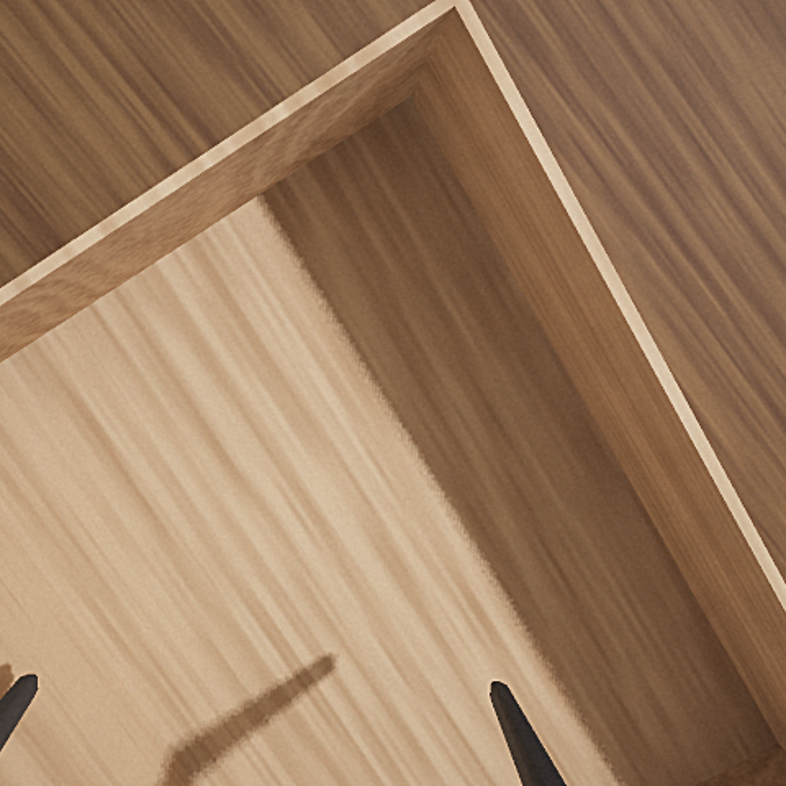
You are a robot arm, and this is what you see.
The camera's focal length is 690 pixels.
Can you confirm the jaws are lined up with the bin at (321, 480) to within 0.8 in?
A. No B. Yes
A

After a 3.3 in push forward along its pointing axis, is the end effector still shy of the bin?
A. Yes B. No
B

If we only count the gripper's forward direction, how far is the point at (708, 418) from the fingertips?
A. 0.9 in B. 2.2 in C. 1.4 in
B

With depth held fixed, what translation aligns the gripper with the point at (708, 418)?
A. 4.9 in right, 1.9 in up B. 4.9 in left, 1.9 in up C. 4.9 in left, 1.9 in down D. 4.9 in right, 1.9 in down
A

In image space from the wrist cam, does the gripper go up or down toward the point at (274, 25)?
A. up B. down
A

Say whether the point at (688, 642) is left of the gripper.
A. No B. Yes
A

